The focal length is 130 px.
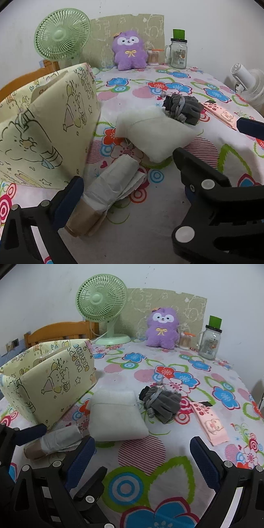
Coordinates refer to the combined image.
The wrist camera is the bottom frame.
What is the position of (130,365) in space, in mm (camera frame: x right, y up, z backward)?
(-4, 85, -335)

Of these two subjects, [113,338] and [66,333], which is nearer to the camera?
[113,338]

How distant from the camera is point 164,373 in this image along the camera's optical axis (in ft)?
0.98

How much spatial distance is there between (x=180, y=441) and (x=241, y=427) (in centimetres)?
14.0

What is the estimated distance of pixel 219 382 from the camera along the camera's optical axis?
284 mm

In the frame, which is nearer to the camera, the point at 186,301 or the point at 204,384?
the point at 204,384

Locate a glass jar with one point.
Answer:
(210, 345)

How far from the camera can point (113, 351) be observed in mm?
428

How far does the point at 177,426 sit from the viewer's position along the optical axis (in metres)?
0.17

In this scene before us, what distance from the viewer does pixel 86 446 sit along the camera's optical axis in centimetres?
9.5

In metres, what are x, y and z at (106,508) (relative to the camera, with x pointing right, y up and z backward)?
(-0.029, -0.112, -0.087)

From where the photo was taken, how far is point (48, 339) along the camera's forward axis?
0.76 metres

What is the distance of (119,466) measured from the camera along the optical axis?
0.13m

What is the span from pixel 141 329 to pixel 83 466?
2.127 ft

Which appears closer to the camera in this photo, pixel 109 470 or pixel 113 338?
pixel 109 470

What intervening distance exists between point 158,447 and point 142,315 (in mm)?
616

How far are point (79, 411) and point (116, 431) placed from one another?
0.294 feet

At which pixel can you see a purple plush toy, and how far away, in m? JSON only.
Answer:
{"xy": [162, 329], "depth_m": 0.440}

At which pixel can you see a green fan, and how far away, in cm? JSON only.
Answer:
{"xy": [102, 305], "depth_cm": 36.4}

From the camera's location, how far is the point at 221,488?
0.127 feet
